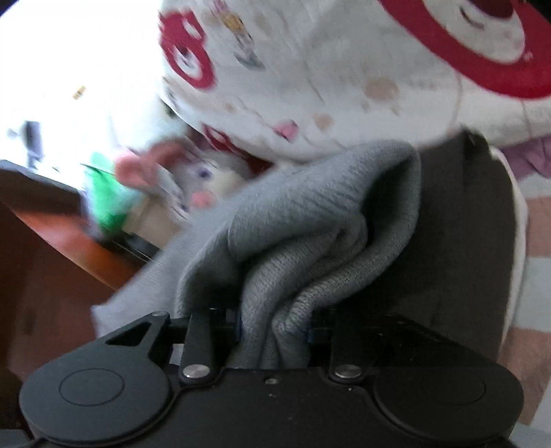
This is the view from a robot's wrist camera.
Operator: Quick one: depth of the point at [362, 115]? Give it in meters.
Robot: 0.301 meters or so.
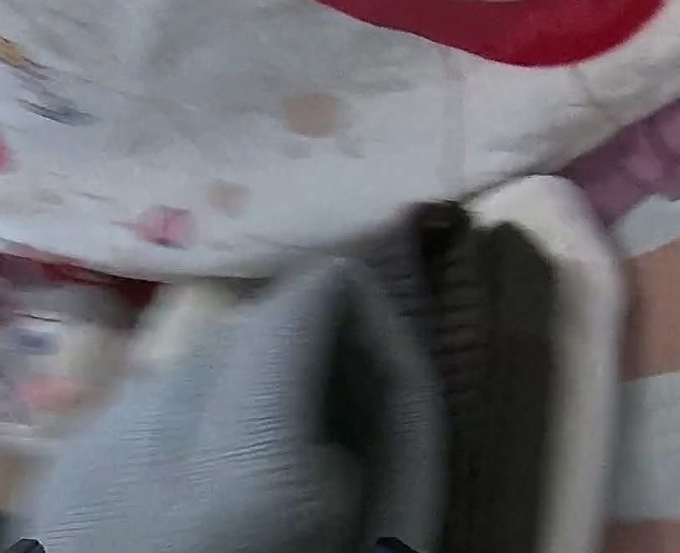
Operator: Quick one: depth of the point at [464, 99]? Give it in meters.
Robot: 0.336 meters or so.
